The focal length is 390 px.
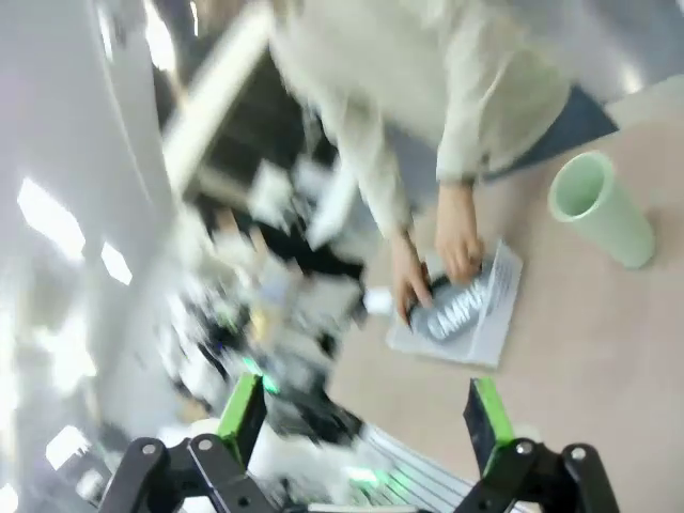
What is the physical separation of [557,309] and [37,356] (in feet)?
10.805

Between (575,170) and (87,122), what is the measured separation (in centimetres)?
268.1

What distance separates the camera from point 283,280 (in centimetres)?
256.0

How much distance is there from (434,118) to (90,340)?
13.166ft

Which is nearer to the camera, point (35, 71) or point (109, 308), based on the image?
point (35, 71)

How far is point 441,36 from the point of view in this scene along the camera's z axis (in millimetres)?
565

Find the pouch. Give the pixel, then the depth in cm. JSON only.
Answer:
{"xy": [461, 311], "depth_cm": 73.6}

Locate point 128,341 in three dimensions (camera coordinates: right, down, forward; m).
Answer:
(-2.360, 0.855, 3.774)

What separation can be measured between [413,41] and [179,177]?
491.0cm

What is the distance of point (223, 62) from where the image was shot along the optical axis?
4740 mm

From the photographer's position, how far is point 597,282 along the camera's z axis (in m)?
0.466

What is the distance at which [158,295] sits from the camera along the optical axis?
4233 mm

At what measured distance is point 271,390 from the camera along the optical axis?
7.498 ft

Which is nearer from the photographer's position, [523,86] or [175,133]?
[523,86]

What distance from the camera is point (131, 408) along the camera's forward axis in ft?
11.171

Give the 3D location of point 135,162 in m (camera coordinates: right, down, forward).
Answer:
(-1.923, -0.937, 3.158)

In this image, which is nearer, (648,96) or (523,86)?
(523,86)

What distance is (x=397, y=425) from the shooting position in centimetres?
78.7
